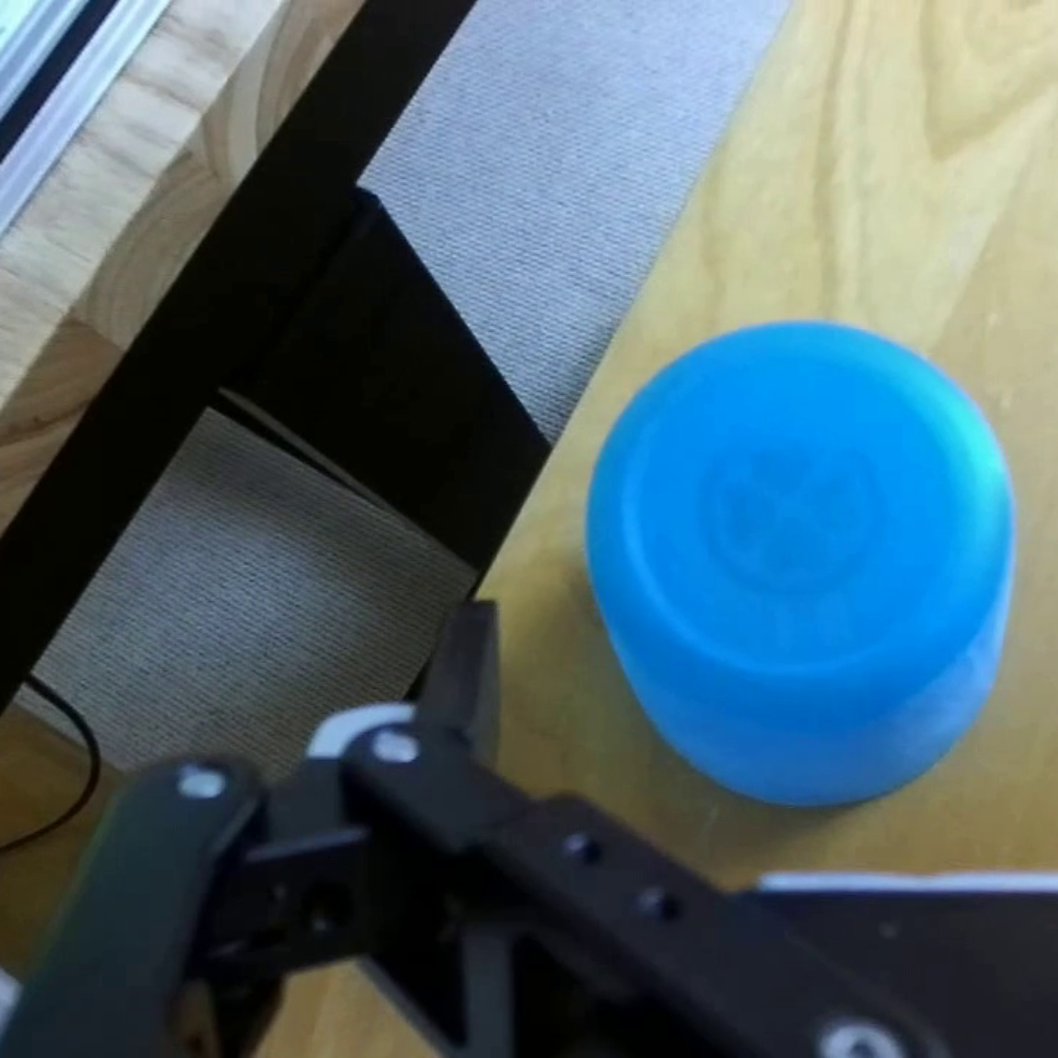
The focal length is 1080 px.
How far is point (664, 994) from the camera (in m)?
0.075
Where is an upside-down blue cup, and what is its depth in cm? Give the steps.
Pixel: (803, 542)
Edges: (585, 565), (1013, 565)
Apparent size = 1013 − 585 = 428 px
Physical size ≈ 5.5 cm
Depth = focal length × physical size ÷ apparent size = 1080 × 5.5 ÷ 428 = 13.9 cm
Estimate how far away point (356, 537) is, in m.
1.096
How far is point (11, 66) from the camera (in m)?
0.307
